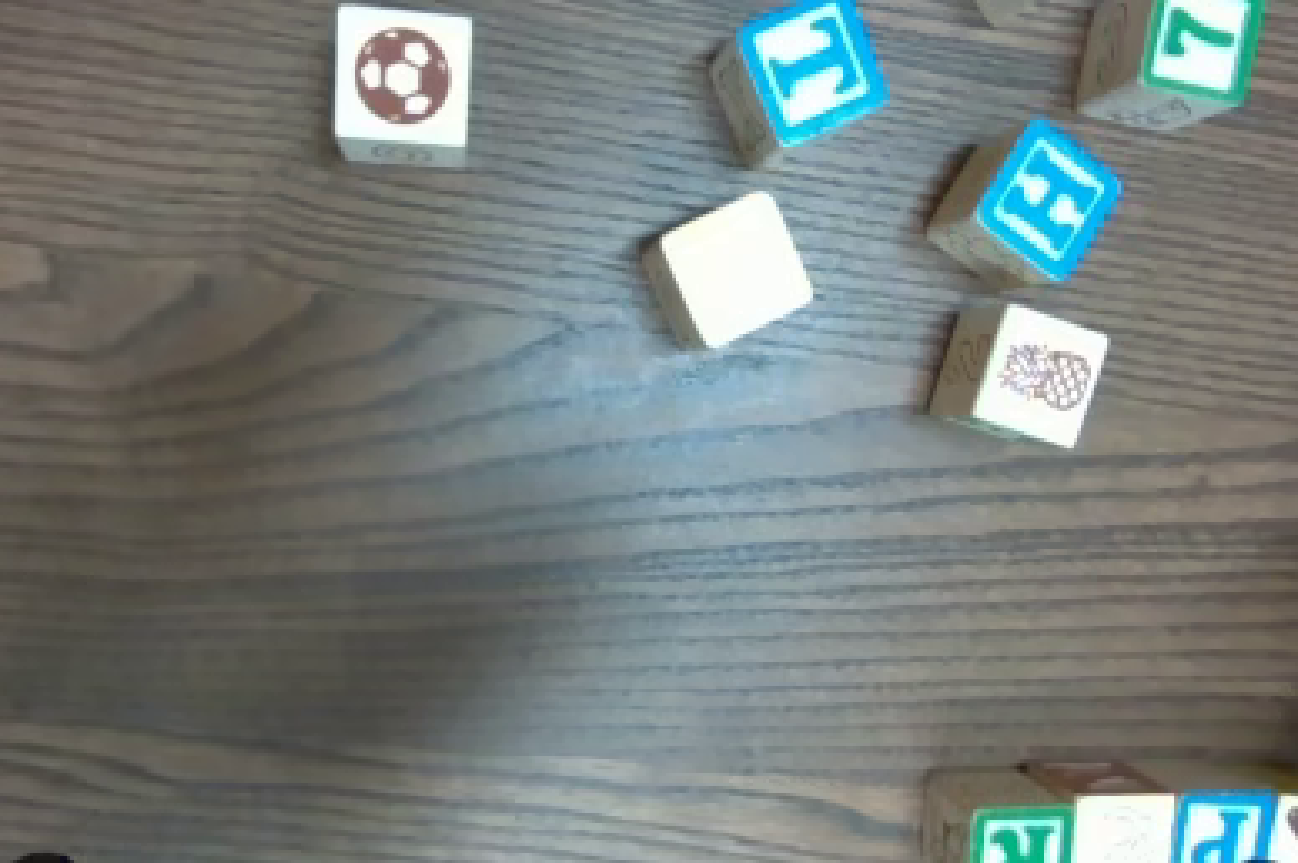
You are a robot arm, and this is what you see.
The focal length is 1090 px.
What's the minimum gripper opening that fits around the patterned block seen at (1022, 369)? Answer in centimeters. ~3.8 cm.
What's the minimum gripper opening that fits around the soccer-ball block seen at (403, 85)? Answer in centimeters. ~3.0 cm.
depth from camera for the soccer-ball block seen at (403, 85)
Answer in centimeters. ~24.8 cm.
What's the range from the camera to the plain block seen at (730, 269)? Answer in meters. ~0.264 m.
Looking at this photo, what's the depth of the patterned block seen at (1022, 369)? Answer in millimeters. ~279 mm.
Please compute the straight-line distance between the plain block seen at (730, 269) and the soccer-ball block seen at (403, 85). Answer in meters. ~0.087 m.
